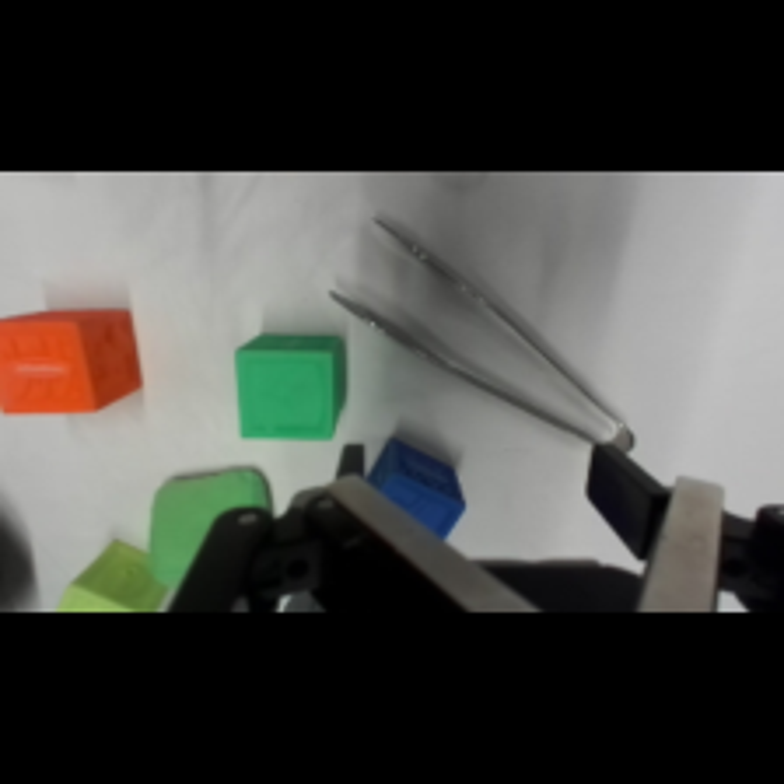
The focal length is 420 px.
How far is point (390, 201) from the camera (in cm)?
27.0
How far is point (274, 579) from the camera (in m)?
0.10
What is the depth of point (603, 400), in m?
0.31
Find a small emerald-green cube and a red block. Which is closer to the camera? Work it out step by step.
Small emerald-green cube: pixel (183, 509), depth ≈ 31.0 cm
Red block: pixel (78, 362), depth ≈ 24.4 cm
Depths: 24.4 < 31.0
Answer: red block
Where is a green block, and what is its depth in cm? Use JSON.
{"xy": [288, 386], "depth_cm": 24.9}
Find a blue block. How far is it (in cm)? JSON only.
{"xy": [425, 488], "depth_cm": 26.9}
